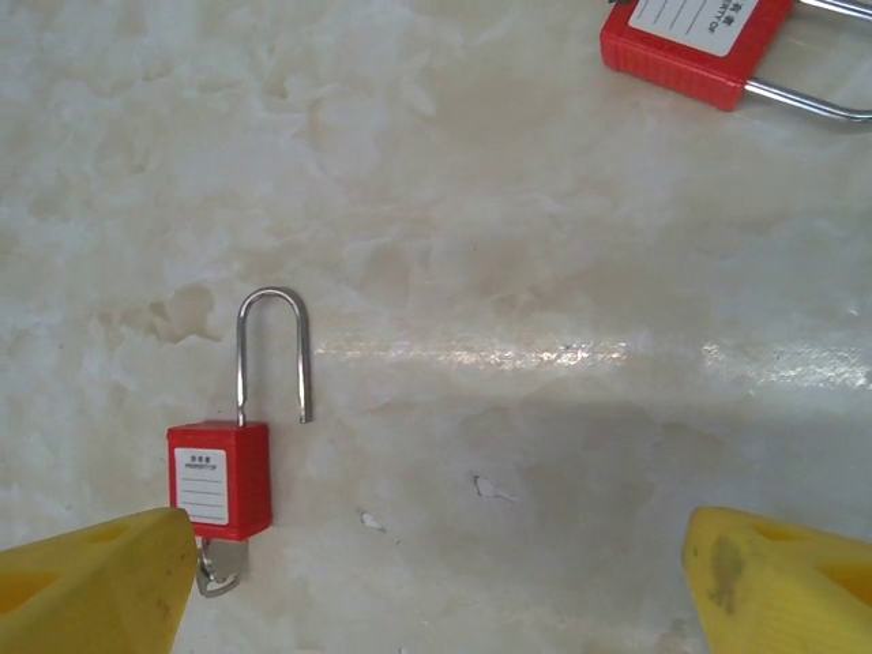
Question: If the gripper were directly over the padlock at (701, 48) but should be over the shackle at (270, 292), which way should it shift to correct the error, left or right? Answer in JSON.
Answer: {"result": "left"}

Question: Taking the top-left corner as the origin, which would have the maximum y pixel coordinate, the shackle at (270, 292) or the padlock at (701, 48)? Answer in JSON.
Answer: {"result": "the shackle"}

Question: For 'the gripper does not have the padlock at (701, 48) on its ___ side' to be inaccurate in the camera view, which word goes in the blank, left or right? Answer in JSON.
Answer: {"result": "right"}

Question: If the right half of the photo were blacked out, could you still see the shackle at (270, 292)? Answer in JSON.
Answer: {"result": "yes"}

